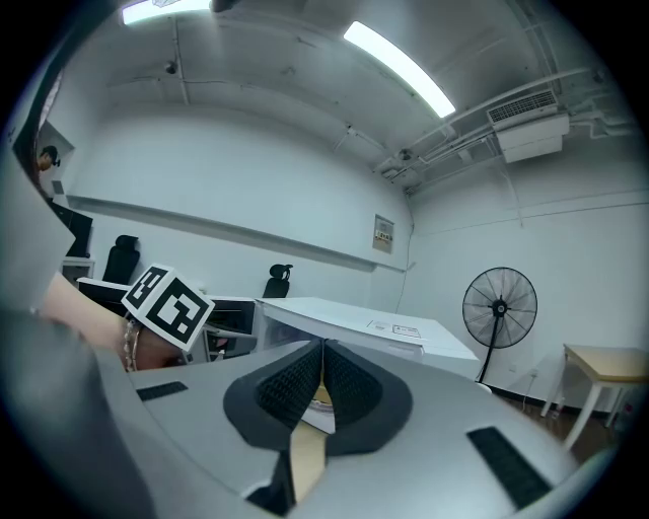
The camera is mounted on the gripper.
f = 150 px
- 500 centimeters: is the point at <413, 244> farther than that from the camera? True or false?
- False
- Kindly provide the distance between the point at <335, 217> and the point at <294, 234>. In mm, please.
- About 625 millimeters.
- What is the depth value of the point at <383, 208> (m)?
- Looks like 2.46 meters.
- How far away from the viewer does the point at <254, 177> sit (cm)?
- 156 centimeters or so.
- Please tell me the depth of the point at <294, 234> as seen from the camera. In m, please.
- About 1.78 meters.
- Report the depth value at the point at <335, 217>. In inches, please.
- Maybe 80 inches.
